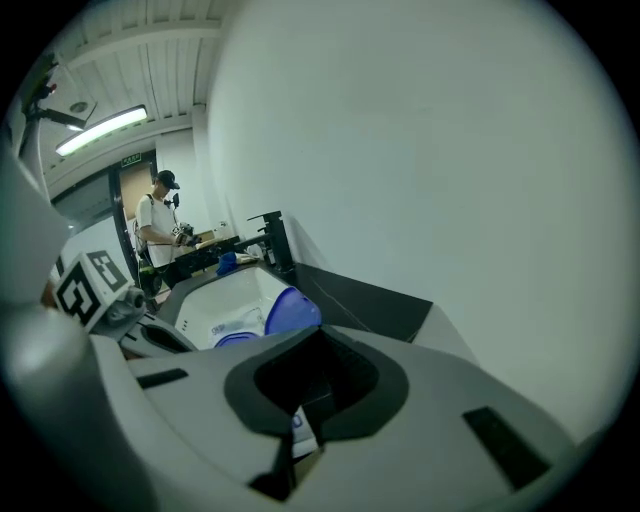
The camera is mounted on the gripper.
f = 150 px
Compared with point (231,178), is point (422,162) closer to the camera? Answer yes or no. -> yes
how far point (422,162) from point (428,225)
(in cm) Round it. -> approx. 9 centimetres
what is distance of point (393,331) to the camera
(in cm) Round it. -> approx. 18 centimetres
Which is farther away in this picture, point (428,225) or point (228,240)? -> point (228,240)
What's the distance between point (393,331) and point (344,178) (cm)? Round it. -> approx. 27 centimetres
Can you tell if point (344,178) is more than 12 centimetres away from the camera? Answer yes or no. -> yes
